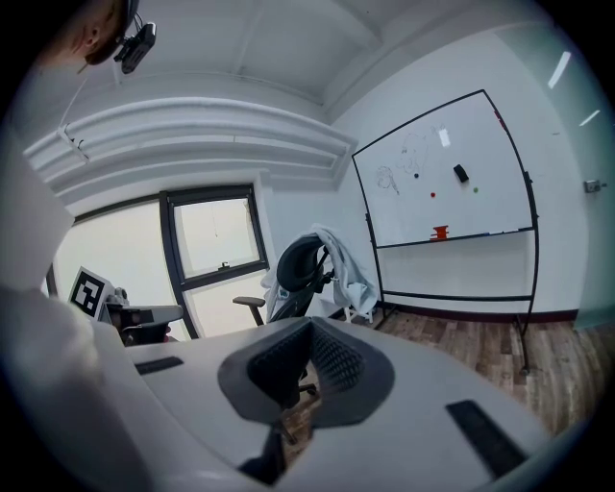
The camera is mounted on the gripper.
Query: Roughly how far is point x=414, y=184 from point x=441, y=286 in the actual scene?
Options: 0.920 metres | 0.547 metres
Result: 0.920 metres
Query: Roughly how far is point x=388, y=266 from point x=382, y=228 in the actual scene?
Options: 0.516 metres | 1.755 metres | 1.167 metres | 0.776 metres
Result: 0.516 metres
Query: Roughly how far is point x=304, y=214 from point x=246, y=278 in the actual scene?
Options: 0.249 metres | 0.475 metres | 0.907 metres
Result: 0.907 metres
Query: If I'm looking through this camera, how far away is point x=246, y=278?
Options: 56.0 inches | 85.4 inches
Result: 56.0 inches
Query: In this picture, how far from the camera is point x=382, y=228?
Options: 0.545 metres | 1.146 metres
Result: 1.146 metres
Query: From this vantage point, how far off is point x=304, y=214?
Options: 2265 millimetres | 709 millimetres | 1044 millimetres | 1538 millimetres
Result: 1538 millimetres
